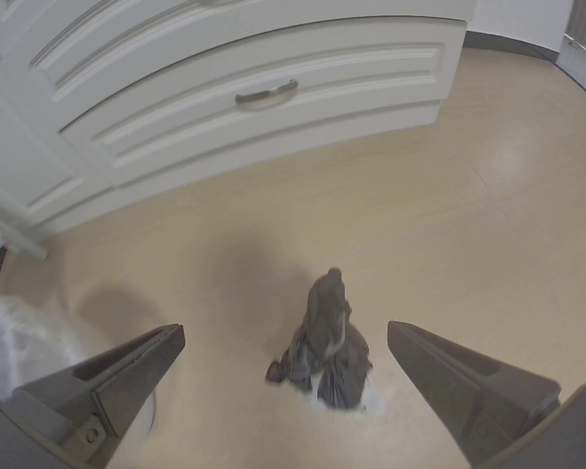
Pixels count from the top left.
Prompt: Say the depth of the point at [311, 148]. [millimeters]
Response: Its depth is about 471 millimeters.

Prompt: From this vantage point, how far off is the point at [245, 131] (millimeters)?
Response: Approximately 386 millimeters.

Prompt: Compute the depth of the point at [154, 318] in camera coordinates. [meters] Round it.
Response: Somewhere near 0.35 meters.

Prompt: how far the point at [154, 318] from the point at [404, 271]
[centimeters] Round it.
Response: It's about 44 centimeters.

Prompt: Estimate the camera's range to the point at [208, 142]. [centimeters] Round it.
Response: About 39 centimeters.

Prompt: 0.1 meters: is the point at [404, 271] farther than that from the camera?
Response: yes

